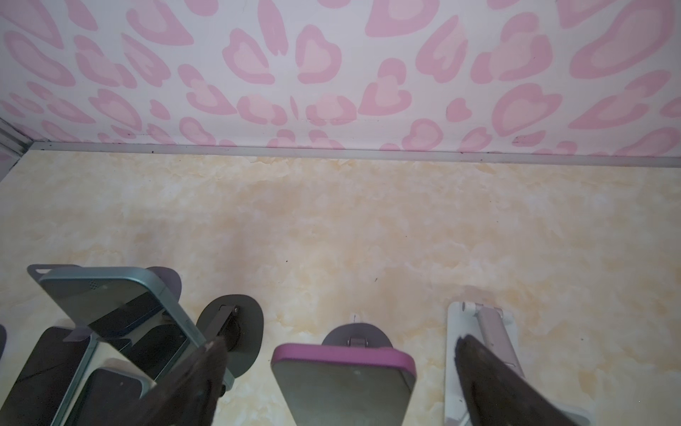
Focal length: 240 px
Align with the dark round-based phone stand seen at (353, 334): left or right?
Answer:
right
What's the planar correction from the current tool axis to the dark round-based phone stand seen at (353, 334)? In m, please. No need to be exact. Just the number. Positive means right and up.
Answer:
+0.02, -0.14
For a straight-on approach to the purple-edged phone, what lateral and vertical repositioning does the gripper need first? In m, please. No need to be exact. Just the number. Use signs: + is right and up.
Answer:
+0.01, -0.03
